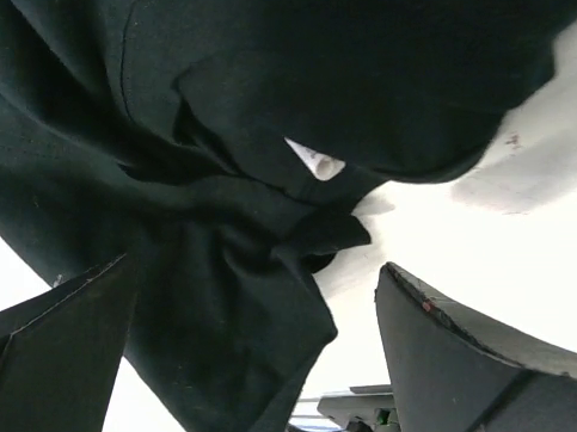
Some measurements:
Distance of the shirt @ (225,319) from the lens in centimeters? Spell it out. Twenty-one centimetres
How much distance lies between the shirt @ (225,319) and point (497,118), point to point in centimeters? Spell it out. Fourteen centimetres
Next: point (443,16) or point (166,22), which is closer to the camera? Point (443,16)
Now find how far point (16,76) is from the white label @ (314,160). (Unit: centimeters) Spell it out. Ten centimetres
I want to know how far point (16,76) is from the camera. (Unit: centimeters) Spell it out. Fourteen centimetres
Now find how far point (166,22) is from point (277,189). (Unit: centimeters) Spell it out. Nine centimetres
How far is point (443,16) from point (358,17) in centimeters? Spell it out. Two centimetres
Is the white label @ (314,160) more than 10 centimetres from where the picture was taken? Yes
